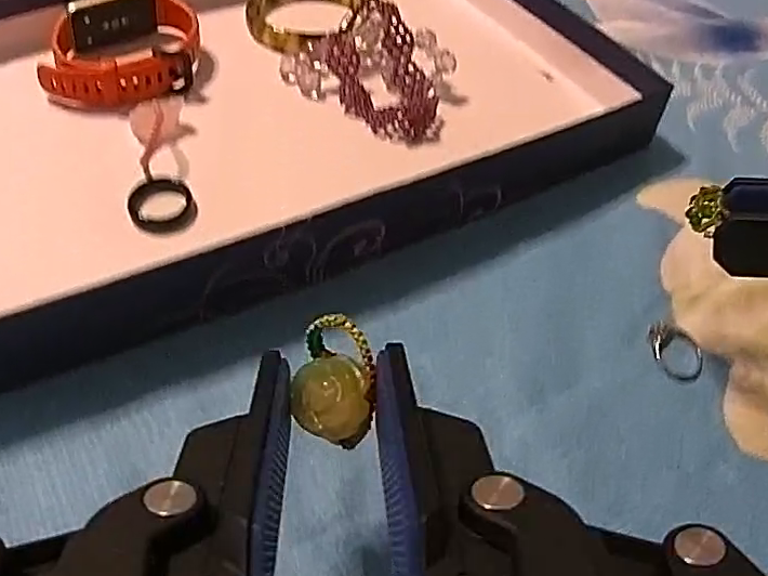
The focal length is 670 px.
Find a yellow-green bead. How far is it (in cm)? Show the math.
Position in the image: (330, 390)
Endpoints: (330, 354), (330, 442)
Apparent size = 442 - 354 = 88 px
Real size ~ 1.7 cm
Depth = focal length * real size / apparent size = 670 * 1.7 / 88 = 12.9 cm
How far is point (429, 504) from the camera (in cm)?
7.9
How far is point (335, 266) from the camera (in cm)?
20.4
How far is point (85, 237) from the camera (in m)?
0.21
